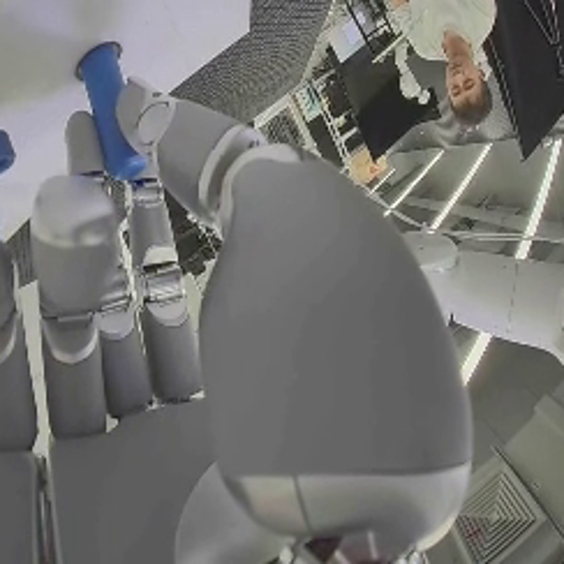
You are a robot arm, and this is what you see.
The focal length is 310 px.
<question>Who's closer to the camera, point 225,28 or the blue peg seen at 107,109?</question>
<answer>blue peg seen at 107,109</answer>
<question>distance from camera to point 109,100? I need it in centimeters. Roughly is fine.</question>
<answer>9</answer>
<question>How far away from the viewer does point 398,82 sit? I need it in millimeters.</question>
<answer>2734</answer>
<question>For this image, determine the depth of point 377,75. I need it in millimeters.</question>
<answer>2611</answer>
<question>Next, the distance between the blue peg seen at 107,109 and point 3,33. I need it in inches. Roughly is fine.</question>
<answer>2</answer>
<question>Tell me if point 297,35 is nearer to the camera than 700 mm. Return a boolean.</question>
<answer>true</answer>
